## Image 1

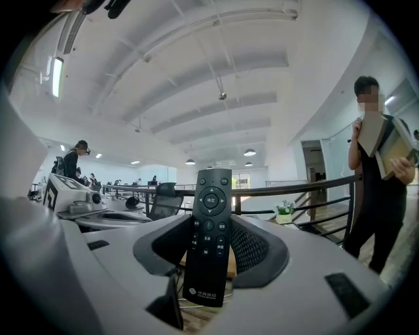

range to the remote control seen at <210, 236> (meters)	0.09
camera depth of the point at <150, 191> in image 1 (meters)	1.34
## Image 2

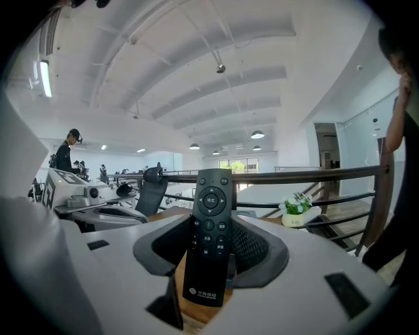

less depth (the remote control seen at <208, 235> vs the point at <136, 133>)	remote control seen at <208, 235>
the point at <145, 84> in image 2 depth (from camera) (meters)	2.09
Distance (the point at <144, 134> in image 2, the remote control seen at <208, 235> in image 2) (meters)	5.39
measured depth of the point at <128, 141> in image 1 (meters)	3.95
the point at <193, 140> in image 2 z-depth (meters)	6.03
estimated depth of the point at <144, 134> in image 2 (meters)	4.17
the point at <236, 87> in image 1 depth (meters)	2.44
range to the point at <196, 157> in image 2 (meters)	6.33
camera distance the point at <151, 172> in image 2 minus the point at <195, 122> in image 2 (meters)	-3.57
